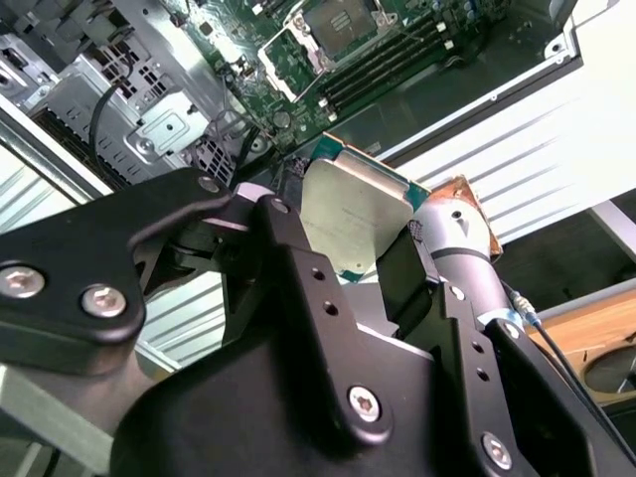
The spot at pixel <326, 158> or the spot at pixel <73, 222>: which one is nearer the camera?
The spot at pixel <73, 222> is closer to the camera.
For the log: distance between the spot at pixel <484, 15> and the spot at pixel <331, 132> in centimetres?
approx 19.9 centimeters
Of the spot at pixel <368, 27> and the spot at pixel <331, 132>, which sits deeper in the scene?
The spot at pixel <331, 132>, I'd say.
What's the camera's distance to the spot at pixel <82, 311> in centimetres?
Roughly 6.0 centimeters from the viewpoint.
